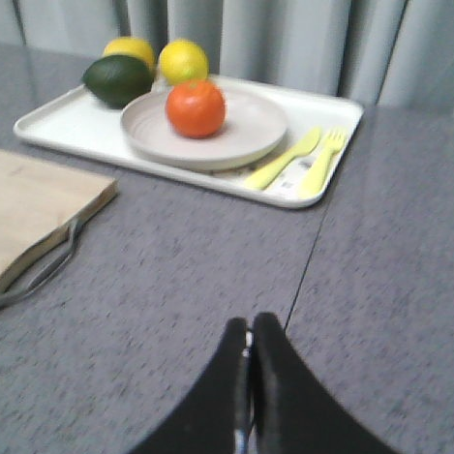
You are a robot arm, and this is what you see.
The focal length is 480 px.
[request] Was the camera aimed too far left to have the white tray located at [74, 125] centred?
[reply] No
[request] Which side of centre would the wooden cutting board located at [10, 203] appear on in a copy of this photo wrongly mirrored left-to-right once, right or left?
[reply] Right
